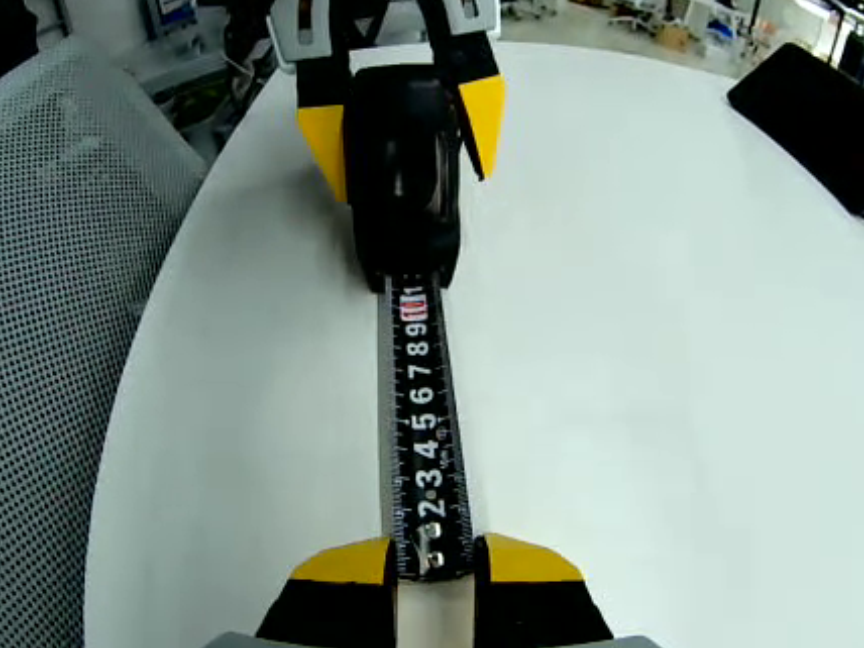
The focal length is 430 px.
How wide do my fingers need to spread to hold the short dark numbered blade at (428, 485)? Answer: Approx. 0.8 inches
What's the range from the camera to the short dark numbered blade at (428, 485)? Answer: Approx. 5.0 inches
